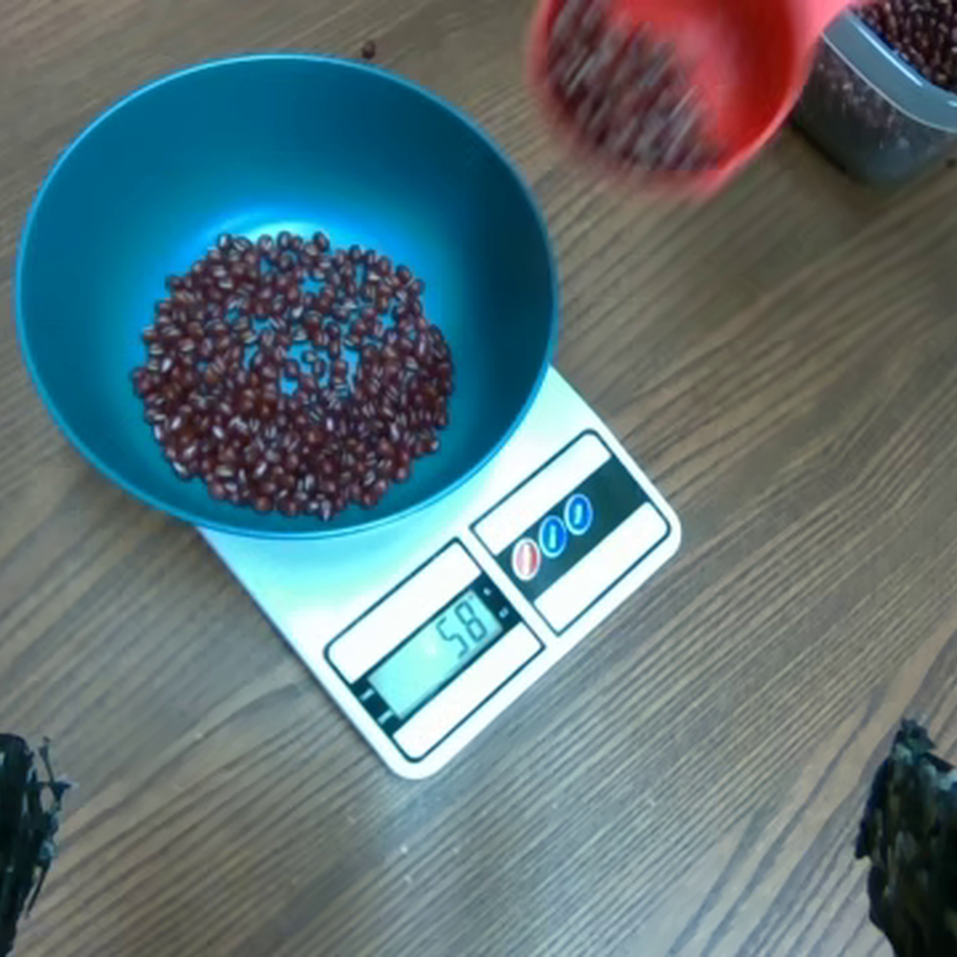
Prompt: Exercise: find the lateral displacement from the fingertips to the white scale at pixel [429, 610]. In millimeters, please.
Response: left 14mm

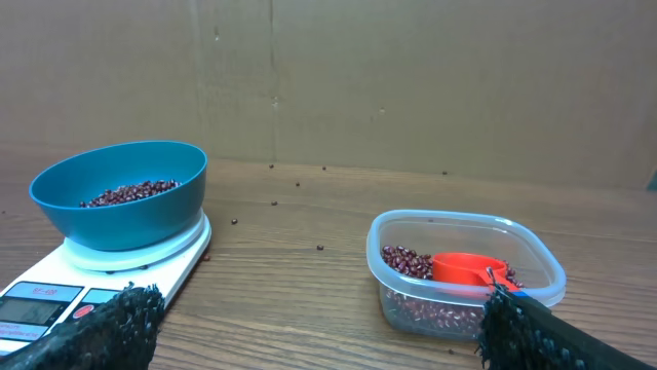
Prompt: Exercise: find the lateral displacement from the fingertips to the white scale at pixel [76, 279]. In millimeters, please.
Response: left 243mm

